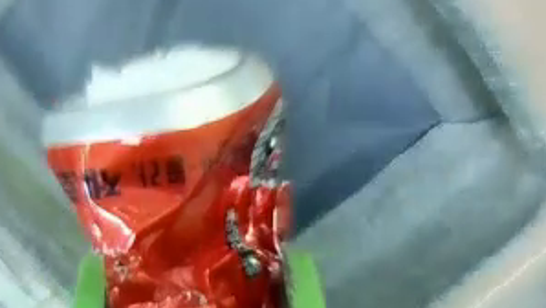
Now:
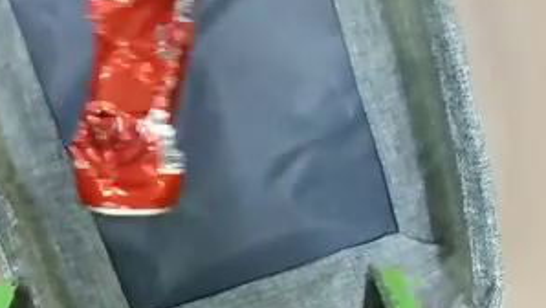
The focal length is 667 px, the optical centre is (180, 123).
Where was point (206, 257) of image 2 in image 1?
hidden
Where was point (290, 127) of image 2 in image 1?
[294, 59]
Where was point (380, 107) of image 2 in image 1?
[371, 9]
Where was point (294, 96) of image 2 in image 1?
[286, 28]
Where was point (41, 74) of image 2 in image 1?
[40, 98]
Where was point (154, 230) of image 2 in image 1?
hidden
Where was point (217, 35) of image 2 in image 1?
out of view
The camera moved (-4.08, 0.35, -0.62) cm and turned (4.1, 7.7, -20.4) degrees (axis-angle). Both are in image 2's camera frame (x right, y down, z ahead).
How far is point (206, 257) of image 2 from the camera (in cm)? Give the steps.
In image 1: hidden, so can't triangulate
Depth ≈ 36.2 cm
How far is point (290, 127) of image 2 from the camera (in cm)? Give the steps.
In image 1: (294, 59)
Lens distortion: small
Corrected for the turn = (294, 59) rotated by (-4.1, -7.7, 20.4) degrees = (211, 134)
Disparity in x = 211 − 290 = -79 px
Pixels from centre = 211 − 180 = 31 px
Depth = (focal length × move right − pixels from centre × move ahead) ÷ disparity = (667 × (-4.08) − 31 × (-0.62)) ÷ (-79) = (-2721.36 − (-19.22)) ÷ (-79) = -2702.14 ÷ (-79) = 34.2 cm
